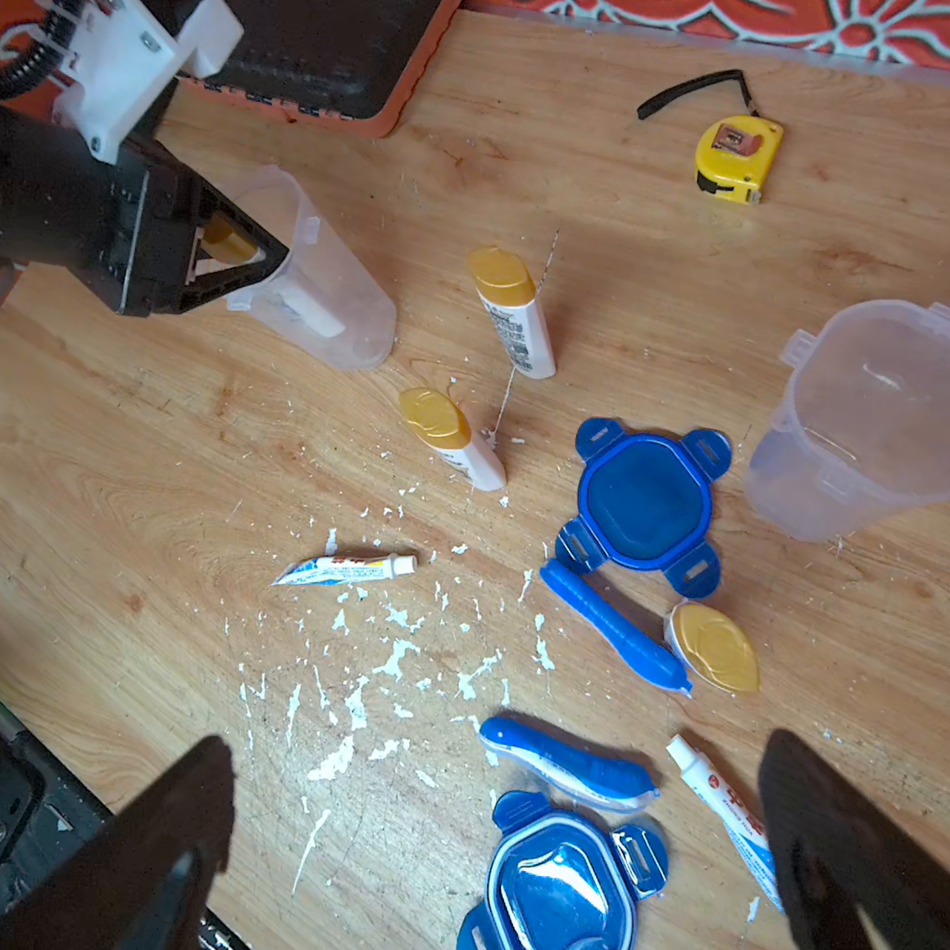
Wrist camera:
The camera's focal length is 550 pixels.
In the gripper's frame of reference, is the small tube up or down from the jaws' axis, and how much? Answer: Down by 0.205 m
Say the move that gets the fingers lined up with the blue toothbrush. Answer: Right by 0.040 m, down by 0.213 m
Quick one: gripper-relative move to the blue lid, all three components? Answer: Right by 0.039 m, down by 0.263 m, forward by 0.117 m
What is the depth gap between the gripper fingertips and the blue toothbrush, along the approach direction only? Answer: 0.150 m
